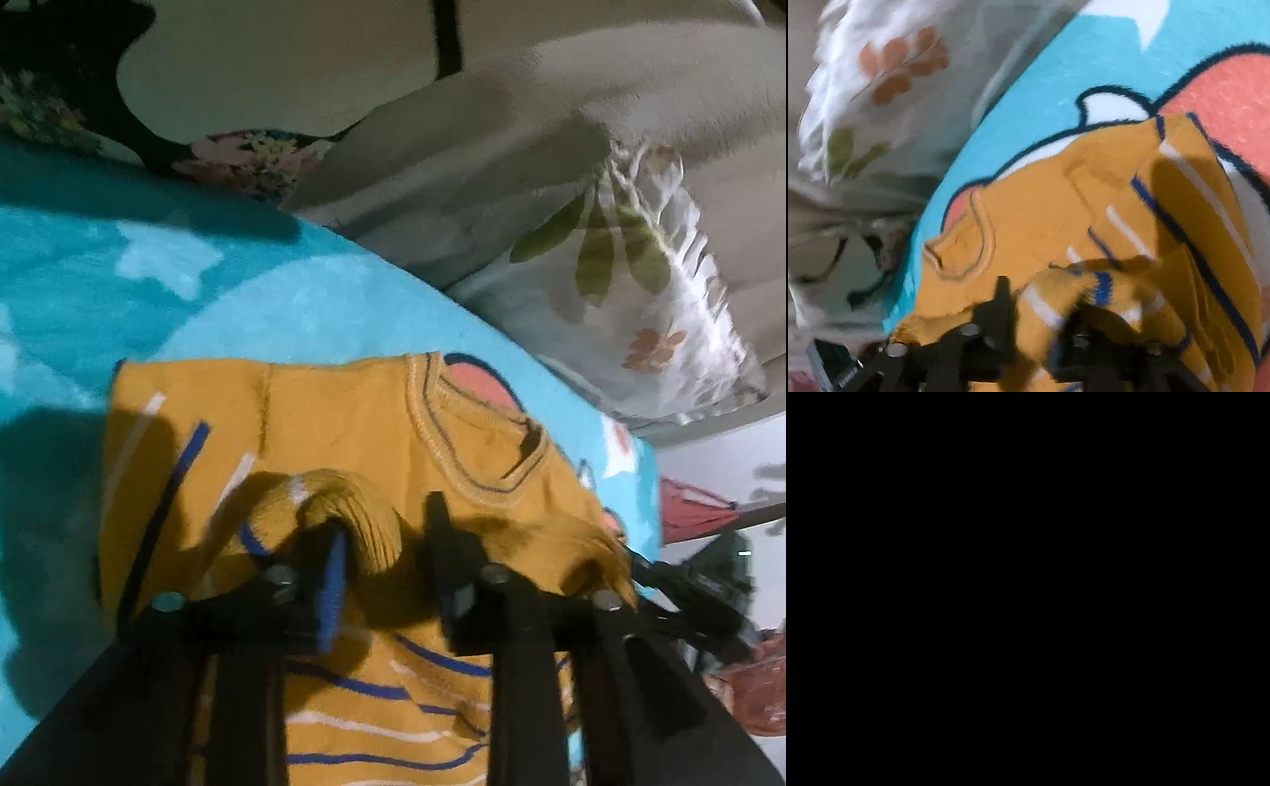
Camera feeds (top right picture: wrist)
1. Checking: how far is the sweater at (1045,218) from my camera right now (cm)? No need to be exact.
Roughly 16 cm from the viewpoint.
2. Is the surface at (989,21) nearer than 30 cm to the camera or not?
yes
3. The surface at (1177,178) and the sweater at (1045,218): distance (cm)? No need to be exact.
Roughly 9 cm in a straight line.
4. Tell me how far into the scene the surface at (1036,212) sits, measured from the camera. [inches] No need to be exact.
Roughly 6 in from the viewpoint.
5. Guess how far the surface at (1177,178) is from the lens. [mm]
88 mm or so.
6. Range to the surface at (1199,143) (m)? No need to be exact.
Around 0.09 m.
